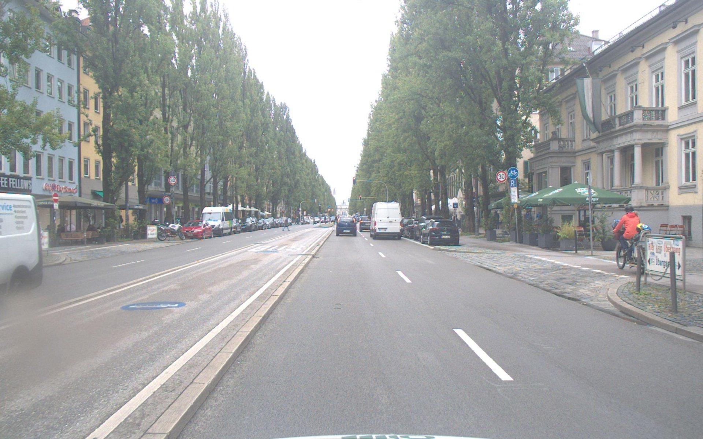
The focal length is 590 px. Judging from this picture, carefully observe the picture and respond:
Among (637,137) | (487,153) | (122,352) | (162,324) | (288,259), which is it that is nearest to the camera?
(122,352)

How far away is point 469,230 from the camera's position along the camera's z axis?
4767cm

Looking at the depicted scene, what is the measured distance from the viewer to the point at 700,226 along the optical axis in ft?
88.6

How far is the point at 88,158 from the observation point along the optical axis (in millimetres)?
51232

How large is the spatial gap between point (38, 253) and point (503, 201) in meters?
28.0

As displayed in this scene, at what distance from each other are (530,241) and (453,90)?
10311 millimetres

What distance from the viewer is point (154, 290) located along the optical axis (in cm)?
1183

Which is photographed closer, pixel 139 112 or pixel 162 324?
pixel 162 324

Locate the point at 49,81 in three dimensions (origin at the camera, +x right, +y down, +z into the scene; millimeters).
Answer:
(-23533, -9827, 45176)

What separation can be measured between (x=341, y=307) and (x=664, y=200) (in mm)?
25353

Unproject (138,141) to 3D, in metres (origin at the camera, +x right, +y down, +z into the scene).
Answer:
(-14.83, -4.84, 40.14)

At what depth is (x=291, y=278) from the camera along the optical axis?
13808mm

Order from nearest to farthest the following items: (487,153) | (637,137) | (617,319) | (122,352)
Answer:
(122,352) < (617,319) < (637,137) < (487,153)

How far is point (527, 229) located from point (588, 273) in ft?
51.9

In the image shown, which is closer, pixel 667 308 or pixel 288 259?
pixel 667 308

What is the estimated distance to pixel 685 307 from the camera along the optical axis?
9350mm

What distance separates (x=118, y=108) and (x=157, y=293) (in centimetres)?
3217

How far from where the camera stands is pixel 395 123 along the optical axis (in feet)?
214

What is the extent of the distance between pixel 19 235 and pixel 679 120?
28.8m

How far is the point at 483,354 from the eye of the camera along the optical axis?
6.65m

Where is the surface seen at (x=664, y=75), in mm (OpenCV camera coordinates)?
(15638, -6793, 30062)

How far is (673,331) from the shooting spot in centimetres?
805

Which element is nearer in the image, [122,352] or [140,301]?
[122,352]
